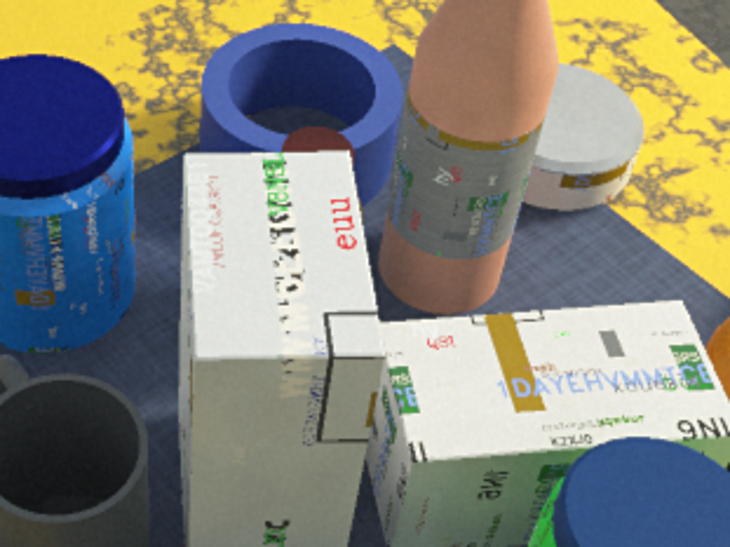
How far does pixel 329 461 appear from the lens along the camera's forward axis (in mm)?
486

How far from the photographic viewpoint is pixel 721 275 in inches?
27.96

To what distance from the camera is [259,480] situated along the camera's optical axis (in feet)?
1.61

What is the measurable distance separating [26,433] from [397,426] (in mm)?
147

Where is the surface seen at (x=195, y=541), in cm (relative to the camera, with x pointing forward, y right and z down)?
(51.8, -6.4, 10.2)

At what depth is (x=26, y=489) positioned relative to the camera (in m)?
0.56

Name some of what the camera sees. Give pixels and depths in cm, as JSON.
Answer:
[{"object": "box", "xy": [273, 374], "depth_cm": 44.3}]

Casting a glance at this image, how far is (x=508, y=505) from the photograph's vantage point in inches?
22.26

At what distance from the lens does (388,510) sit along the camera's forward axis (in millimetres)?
575

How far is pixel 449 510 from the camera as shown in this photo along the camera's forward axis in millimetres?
560

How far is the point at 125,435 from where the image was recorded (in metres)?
0.53

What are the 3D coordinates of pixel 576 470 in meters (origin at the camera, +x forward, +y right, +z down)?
(0.490, 0.072, 0.068)
